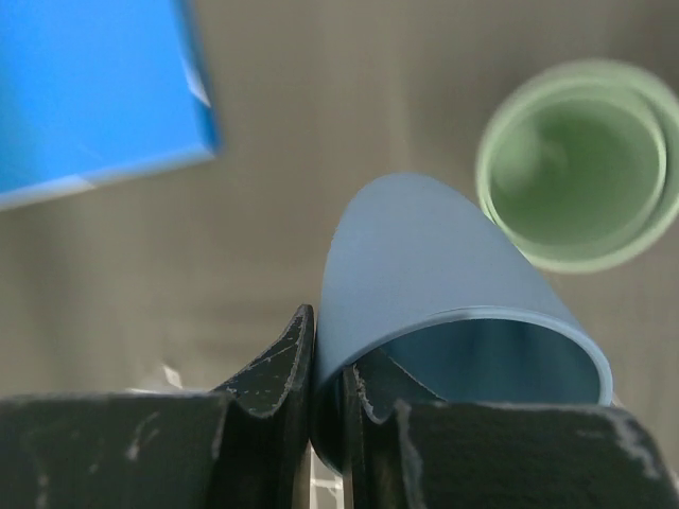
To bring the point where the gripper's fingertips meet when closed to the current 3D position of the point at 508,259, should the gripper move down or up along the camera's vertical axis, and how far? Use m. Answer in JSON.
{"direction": "up", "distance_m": 0.020}

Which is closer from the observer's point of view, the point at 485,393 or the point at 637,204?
the point at 485,393

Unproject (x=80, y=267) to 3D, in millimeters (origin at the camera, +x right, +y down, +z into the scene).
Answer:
(-263, 10, 417)

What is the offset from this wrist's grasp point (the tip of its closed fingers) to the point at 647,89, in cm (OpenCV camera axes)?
(13.2, -9.1, 2.3)

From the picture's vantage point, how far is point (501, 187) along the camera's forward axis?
31.1cm

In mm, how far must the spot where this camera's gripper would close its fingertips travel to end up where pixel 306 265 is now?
215

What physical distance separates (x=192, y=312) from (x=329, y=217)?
167 mm

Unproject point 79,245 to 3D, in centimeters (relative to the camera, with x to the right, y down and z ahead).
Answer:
(-26.0, -1.3, 41.1)

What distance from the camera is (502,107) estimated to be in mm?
298

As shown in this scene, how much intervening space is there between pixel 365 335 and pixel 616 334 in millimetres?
307

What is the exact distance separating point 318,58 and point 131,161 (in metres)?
0.184

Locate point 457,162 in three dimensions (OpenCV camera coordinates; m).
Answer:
(0.090, -0.072, 0.314)

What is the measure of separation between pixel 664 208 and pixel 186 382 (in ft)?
1.348

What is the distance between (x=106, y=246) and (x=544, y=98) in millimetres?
392

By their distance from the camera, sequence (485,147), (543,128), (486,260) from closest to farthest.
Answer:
1. (486,260)
2. (485,147)
3. (543,128)

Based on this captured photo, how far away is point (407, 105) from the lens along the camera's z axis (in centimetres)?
31.2

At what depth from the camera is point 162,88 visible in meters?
0.338

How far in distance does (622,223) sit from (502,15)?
176mm

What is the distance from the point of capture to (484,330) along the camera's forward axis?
0.151m

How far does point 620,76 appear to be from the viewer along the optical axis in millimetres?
173

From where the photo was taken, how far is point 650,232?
18.4cm

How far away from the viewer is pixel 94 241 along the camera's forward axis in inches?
15.95

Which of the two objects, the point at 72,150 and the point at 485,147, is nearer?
the point at 485,147

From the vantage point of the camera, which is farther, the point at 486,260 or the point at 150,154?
the point at 150,154

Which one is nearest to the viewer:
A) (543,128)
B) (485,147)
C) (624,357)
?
(485,147)

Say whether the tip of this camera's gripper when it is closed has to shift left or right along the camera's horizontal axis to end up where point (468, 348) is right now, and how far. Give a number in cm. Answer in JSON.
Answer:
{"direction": "right", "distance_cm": 5.1}

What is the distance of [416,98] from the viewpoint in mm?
310
